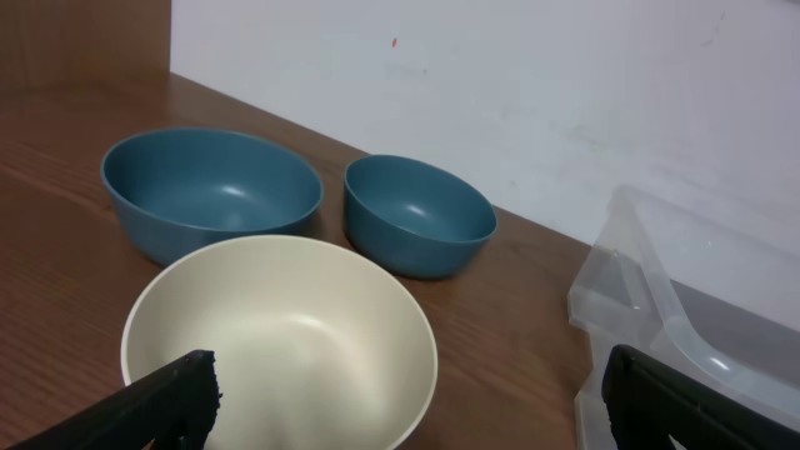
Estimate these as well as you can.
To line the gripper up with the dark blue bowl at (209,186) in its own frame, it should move 19 cm left and 7 cm down.
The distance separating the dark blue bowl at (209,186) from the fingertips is 37 cm.
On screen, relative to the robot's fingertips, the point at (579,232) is higher.
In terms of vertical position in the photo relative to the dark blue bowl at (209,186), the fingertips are further down.
